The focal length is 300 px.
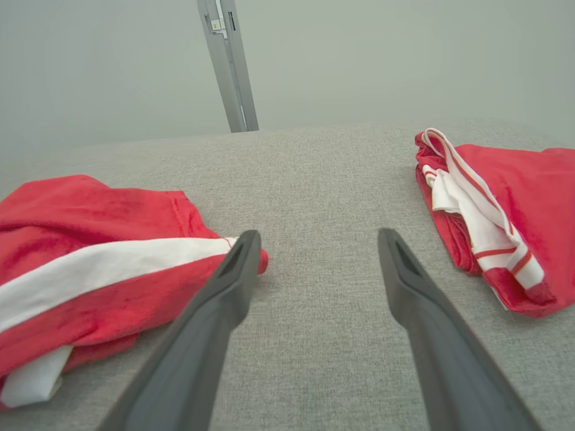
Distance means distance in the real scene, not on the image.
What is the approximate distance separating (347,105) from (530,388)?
0.677 m

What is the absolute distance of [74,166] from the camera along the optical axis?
1.335 feet

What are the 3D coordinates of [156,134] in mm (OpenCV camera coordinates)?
(-339, -212, 790)

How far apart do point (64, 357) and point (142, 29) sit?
2.307 ft

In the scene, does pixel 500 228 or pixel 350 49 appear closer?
pixel 500 228

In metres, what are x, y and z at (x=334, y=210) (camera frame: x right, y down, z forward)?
(0.041, -0.004, 0.255)

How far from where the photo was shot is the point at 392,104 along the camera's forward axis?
0.696 metres

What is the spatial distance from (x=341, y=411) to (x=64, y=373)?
0.526 ft

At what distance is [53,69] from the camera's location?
0.708 metres

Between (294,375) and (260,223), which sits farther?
(260,223)

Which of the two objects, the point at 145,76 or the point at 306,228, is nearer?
the point at 306,228

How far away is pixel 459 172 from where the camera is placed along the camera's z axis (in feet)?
0.734

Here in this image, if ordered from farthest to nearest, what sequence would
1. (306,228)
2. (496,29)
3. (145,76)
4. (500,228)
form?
(145,76)
(496,29)
(306,228)
(500,228)

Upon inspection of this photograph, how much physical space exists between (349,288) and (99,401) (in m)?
0.156

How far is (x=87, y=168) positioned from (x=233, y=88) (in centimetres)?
41.7

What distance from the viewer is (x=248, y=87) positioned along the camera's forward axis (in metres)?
0.711

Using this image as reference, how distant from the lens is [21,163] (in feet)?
1.490

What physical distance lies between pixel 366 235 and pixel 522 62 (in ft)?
2.282

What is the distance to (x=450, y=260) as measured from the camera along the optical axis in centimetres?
19.9

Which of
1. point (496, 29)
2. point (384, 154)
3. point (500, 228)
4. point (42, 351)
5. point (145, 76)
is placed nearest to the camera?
point (42, 351)

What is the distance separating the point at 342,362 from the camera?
161mm

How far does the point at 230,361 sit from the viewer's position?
0.556 feet

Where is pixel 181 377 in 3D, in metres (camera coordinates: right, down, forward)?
(-0.022, 0.033, 0.062)
